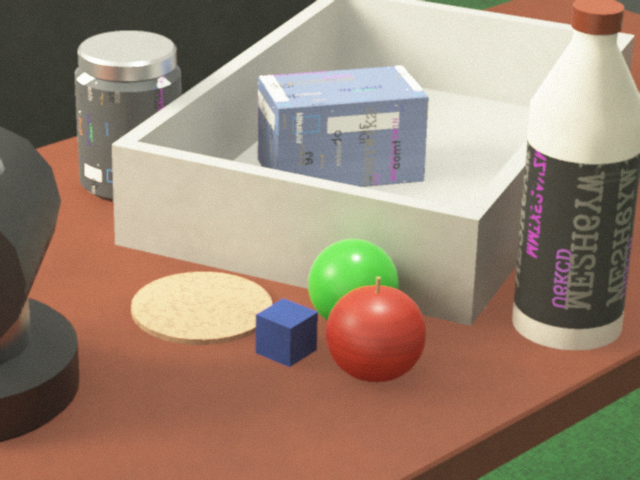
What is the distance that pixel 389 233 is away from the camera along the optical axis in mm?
1089

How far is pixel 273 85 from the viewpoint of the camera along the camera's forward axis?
1263mm

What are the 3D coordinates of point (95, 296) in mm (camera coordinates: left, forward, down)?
(146, 1115, 37)

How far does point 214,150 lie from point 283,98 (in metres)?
0.071

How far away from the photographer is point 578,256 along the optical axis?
3.405 feet

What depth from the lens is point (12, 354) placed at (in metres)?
0.972

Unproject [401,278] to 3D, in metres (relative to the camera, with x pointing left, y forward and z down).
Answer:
(-0.052, 1.099, 0.025)

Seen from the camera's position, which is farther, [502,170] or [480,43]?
[480,43]

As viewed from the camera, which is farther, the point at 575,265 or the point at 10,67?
the point at 10,67

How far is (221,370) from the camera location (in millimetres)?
1035

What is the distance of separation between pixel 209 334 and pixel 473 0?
3.249m

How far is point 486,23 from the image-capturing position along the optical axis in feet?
4.614

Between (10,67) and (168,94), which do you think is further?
(10,67)

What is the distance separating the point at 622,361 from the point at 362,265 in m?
0.171

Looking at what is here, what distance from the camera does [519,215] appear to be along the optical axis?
1.149m

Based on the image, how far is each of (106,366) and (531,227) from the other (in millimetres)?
272

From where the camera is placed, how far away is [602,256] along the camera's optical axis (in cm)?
104.0
